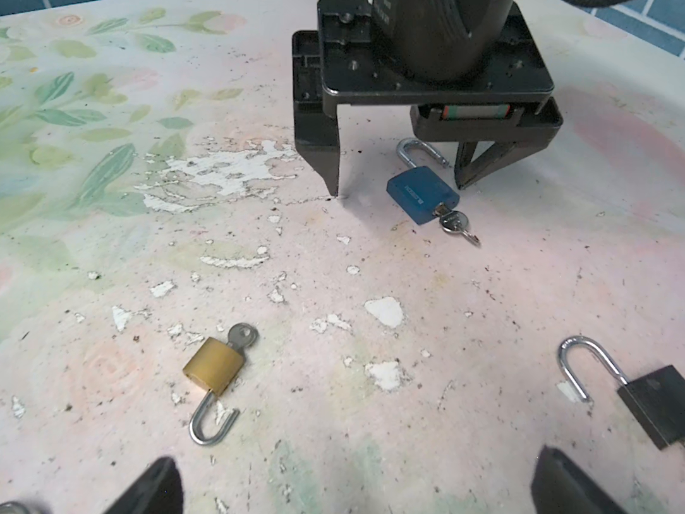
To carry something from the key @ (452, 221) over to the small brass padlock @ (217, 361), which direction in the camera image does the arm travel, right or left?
Left.
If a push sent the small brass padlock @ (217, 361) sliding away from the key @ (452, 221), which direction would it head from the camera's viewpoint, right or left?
Left.
